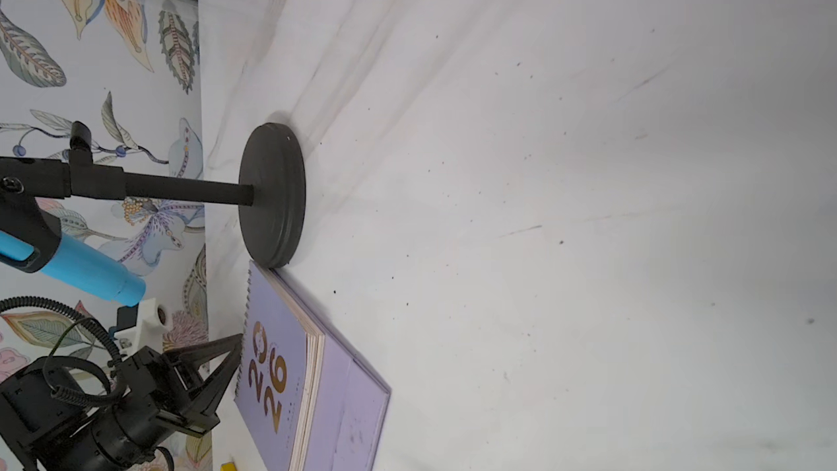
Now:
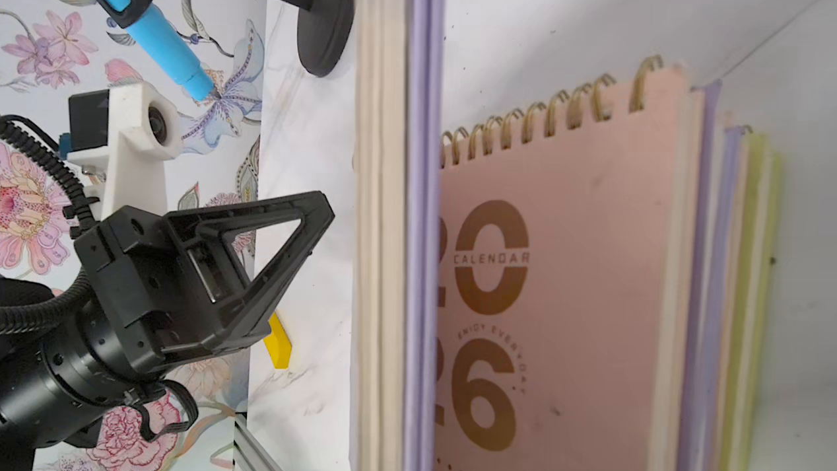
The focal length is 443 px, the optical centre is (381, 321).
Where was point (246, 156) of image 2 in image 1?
[192, 268]
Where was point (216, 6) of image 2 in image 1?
[142, 111]
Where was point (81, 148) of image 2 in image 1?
moved
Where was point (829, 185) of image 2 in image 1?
out of view
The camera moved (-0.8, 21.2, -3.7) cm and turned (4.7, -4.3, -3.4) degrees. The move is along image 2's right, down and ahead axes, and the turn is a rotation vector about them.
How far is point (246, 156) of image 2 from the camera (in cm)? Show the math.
Match in image 1: (192, 268)
Lens distortion: small, but non-square pixels can throw off triangulation
Estimated depth ≈ 69.9 cm
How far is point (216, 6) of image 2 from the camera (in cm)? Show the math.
Match in image 1: (142, 111)
Lens distortion: small, but non-square pixels can throw off triangulation
Estimated depth ≈ 65.6 cm
